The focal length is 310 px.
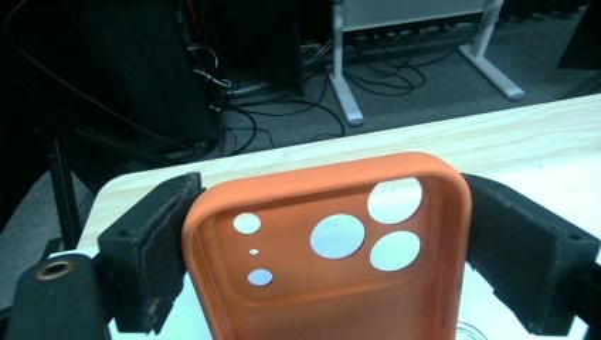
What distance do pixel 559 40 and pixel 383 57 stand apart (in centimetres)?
94.2

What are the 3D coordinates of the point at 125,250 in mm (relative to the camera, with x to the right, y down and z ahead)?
(-35, 16, 61)

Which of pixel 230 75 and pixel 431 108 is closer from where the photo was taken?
pixel 431 108

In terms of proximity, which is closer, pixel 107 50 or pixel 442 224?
pixel 442 224

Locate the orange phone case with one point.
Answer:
(329, 248)

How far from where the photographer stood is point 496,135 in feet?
1.03

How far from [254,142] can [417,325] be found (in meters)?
1.26

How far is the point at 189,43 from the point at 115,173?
622 millimetres

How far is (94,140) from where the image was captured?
1.03 meters

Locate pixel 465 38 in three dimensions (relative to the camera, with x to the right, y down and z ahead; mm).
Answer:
(929, -741, 1720)

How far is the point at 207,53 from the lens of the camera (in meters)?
1.32

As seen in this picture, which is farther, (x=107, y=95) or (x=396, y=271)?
(x=107, y=95)

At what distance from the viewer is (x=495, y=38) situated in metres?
1.72

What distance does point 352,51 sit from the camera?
69.05 inches

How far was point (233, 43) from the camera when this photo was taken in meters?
1.37

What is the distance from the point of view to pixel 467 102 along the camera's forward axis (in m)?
1.36

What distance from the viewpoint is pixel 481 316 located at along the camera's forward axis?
184 mm

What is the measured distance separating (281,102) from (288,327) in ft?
4.77
